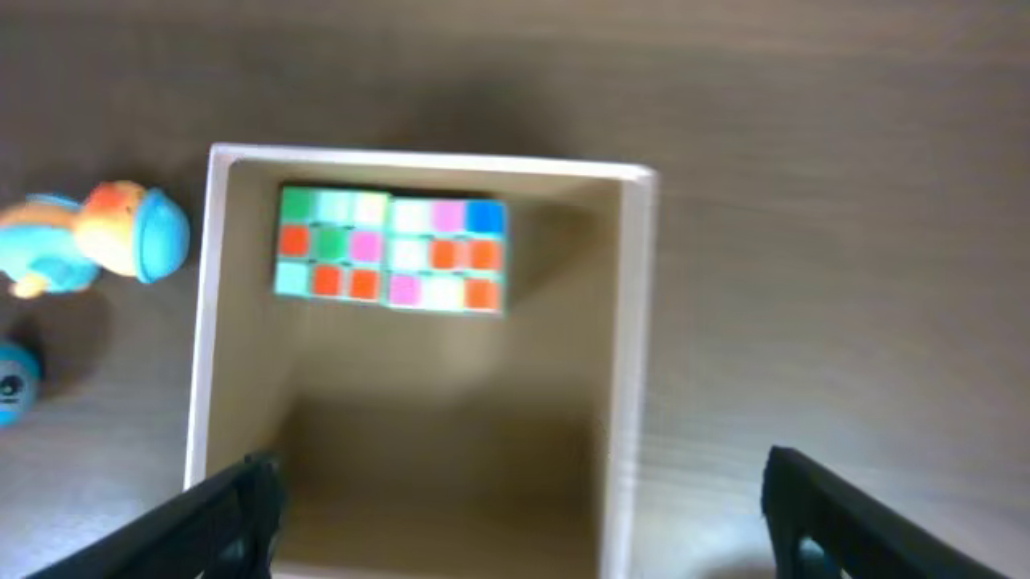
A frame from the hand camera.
- Across, is the colour-tiled puzzle cube located at [330, 250] bigger than 100 millimeters? True or false?
- false
- Quick one: depth of the yellow toy located at [119, 234]?
- 287 millimeters
- which is nearer, the colour-tiled puzzle cube located at [330, 250] or the container located at [448, 423]
- the colour-tiled puzzle cube
